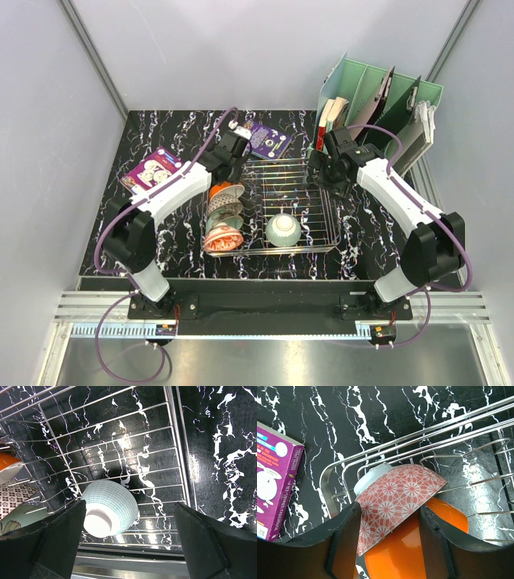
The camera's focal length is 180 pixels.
the red floral bowl @ column 399, row 494 depth estimate: 0.144 metres.
the dish rack @ column 449, row 426 depth value: 0.243 metres.
the surface at column 465, row 550 compared to the surface at column 472, row 461, nearer: The surface at column 465, row 550.
camera range to the surface at column 438, row 405: 0.244 metres.
the surface at column 410, row 388 camera distance: 0.252 metres.
viewer distance to the surface at column 445, row 450: 0.249 metres.
depth at the surface at column 413, row 460: 0.264 metres.
